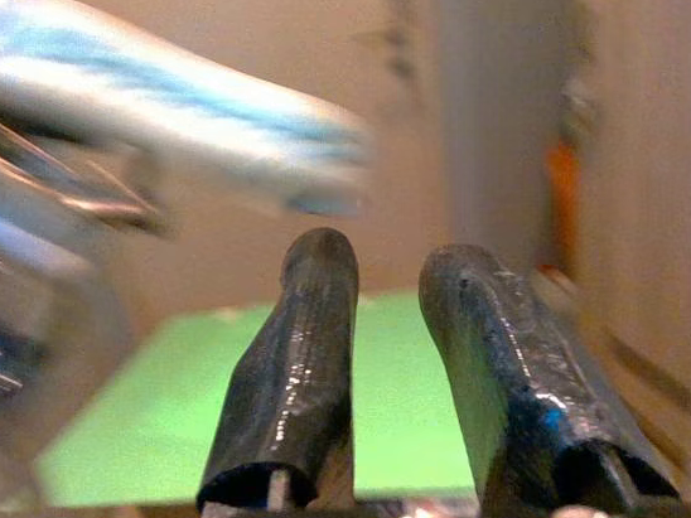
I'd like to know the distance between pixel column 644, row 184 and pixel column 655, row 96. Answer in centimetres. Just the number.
14.9
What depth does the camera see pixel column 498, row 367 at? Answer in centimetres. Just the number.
6.4
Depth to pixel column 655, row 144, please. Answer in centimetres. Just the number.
84.5
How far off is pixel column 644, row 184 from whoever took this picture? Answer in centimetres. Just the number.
86.9
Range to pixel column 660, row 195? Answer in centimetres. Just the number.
84.7
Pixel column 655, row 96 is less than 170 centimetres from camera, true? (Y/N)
Y
